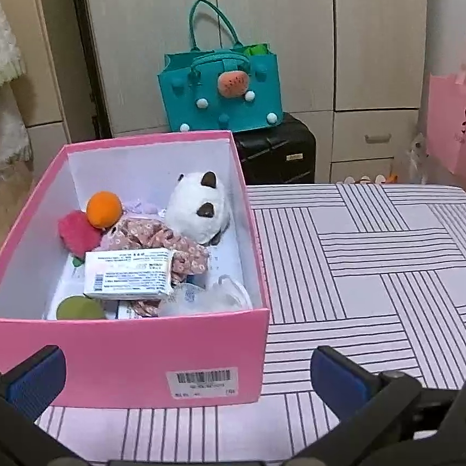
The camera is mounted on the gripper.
> If arms enter from the left and right edges of the photo and the nearer arm always does the grasp, should the left arm take the floral cloth located at (162, 240)?
(a) no (b) yes
b
> Splitting the photo down the middle, which half would be wrong to throw away if the part of the pink bag located at (464, 132) is needed, right or left?
(a) left (b) right
b
> Is a rightward sweep from the image centre the one that risks meeting the orange ball located at (104, 206)?
(a) no (b) yes
a
> If the image is split into two equal columns numbered 0 and 1 from the left, which holds the floral cloth located at (162, 240), column 1 or column 0?
(a) column 1 (b) column 0
b
